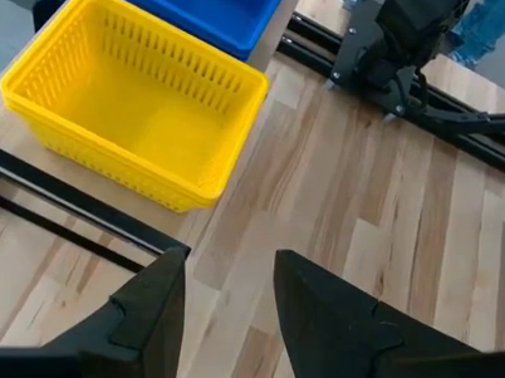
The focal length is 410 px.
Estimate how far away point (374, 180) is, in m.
0.576
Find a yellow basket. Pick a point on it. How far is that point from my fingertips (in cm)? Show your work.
Where the fingertips would meet: pixel (238, 269), depth ≈ 11.0 cm
Yellow basket: pixel (131, 98), depth ≈ 34.4 cm
Ahead = object depth − fingertip depth = 34.4 − 11.0 = 23.4 cm
Right of the fingertips ≈ -6.8 cm
Down from the fingertips ≈ -10.4 cm
Distance = √(ahead² + right² + down²) = √(23.4² + (-6.8)² + (-10.4)²) = 26.5 cm
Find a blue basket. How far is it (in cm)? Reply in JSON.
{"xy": [217, 1], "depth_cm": 40.2}
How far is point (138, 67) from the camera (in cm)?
34.4
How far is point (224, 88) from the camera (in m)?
0.322
